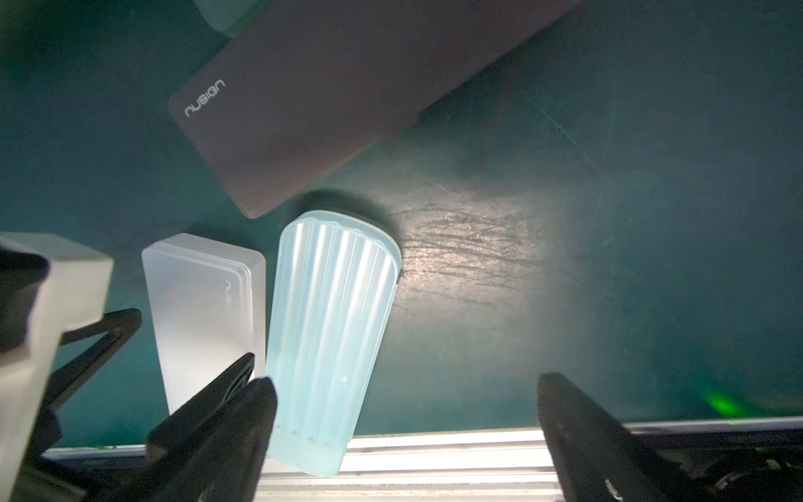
Operator check: the dark pencil case at (348, 86) left or right of TCP? Format: JSON

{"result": "left"}

Moving forward 100 millimetres along where it's aimed, does the hand stay short of the dark pencil case at (348, 86)? Format: JSON

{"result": false}

Determine, in the wrist camera frame, whether the TCP must shift up or down to point straight at the dark pencil case at (348, 86). Format: JSON

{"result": "up"}

